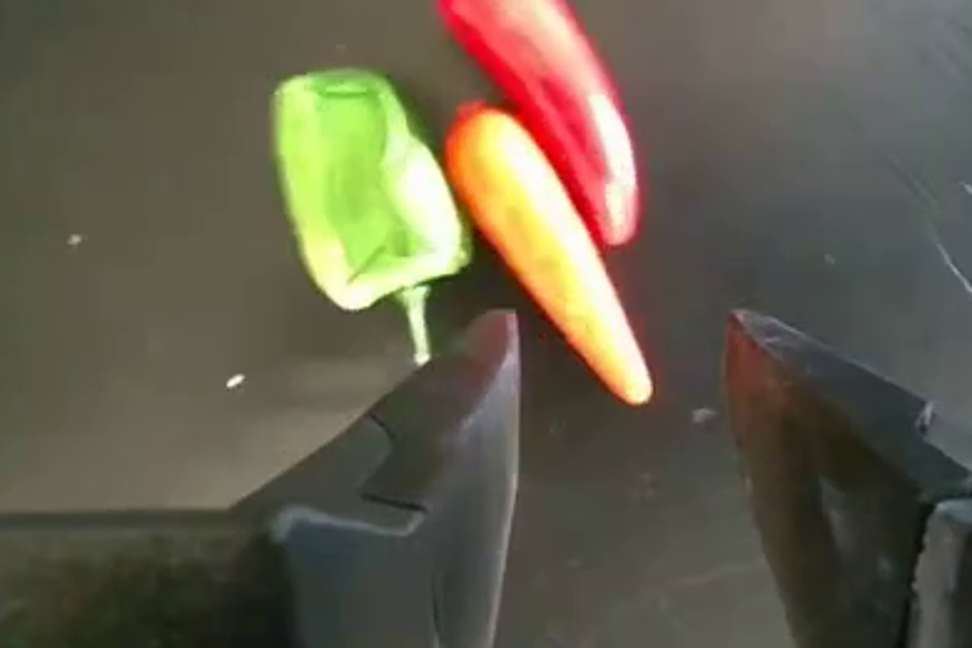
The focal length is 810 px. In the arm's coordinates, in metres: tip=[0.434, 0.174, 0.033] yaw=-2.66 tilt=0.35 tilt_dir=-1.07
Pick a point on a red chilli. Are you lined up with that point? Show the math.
Red chilli: at (544, 85)
Spot straight below the gripper: (625, 314)
Error right in the picture ≈ -0.013 m
Error up in the picture ≈ 0.037 m
Picture right, in the arm's axes = (cos(yaw), sin(yaw)) = (cos(-2.66), sin(-2.66)) = (-0.886, -0.463)
Picture up, in the arm's axes = (-sin(yaw), cos(yaw)) = (0.463, -0.886)
Move = error right × picture right + error up × picture up = -0.013 × (-0.886, -0.463) + 0.037 × (0.463, -0.886) = (0.029, -0.027) m
Goal = tip + move = (0.434, 0.174) + (0.029, -0.027) = (0.463, 0.147) m
Length of the move = √(0.029² + (-0.027)²) = 0.040 m
Lined up (within 0.02 m)? 0.040 ≥ 0.02, so no
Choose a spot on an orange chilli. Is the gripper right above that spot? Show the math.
Orange chilli: at (547, 250)
Spot straight below the gripper: (625, 314)
Error right in the picture ≈ -0.013 m
Error up in the picture ≈ 0.011 m
Picture right, in the arm's axes = (cos(yaw), sin(yaw)) = (cos(-2.66), sin(-2.66)) = (-0.886, -0.463)
Picture up, in the arm's axes = (-sin(yaw), cos(yaw)) = (0.463, -0.886)
Move = error right × picture right + error up × picture up = -0.013 × (-0.886, -0.463) + 0.011 × (0.463, -0.886) = (0.017, -0.004) m
Goal = tip + move = (0.434, 0.174) + (0.017, -0.004) = (0.451, 0.170) m
Length of the move = √(0.017² + (-0.004)²) = 0.017 m
Lined up (within 0.02 m)? 0.017 < 0.02, so yes
